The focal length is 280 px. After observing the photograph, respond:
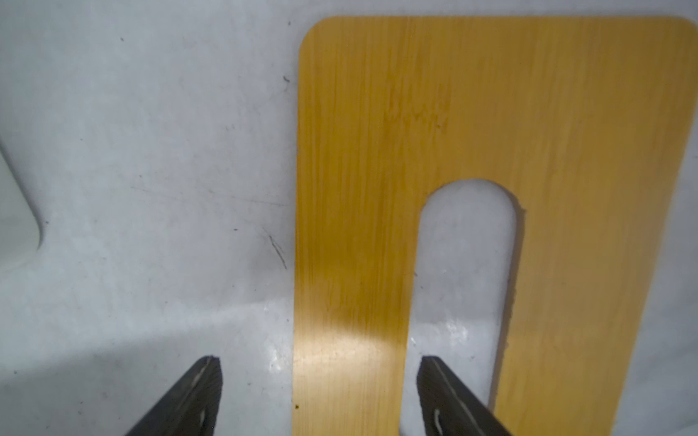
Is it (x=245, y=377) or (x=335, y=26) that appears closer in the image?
(x=335, y=26)

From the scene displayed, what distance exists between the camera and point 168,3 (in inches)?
3.62

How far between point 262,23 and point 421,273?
10.4 centimetres

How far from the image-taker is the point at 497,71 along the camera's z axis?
99mm

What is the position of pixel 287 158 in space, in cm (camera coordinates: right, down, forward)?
(-2.4, -2.1, 10.3)

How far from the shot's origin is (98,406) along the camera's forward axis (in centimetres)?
11.9

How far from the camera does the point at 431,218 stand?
10.9 centimetres

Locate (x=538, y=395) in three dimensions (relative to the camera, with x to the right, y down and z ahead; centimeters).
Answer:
(7.5, 6.7, 12.2)

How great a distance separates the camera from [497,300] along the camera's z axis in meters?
0.115

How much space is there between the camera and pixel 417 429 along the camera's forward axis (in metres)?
0.125

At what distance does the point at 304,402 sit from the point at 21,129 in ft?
0.514

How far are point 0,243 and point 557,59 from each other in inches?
8.15

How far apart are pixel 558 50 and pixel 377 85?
59 millimetres

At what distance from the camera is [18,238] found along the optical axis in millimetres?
96

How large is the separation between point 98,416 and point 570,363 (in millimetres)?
207

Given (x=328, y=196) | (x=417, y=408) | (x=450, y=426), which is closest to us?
(x=450, y=426)

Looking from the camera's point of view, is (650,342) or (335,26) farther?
(650,342)

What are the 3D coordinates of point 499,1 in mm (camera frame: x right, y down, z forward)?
(49, -67, 97)

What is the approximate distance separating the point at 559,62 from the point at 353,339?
4.61 inches

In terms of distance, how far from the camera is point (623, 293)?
0.382 ft

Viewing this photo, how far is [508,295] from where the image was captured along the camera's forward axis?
115 millimetres

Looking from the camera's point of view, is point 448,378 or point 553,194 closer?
point 448,378

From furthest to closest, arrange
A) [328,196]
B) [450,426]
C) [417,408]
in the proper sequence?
[417,408]
[328,196]
[450,426]
